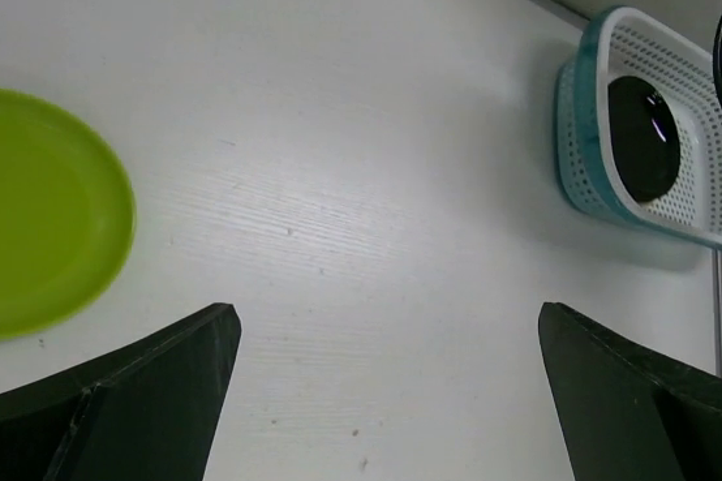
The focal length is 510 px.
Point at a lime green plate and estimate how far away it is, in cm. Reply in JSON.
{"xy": [59, 197], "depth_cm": 32.1}
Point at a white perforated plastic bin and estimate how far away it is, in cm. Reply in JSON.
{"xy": [717, 205], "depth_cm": 71.0}
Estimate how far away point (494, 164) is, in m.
0.533
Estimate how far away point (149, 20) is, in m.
0.367
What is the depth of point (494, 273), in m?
0.515
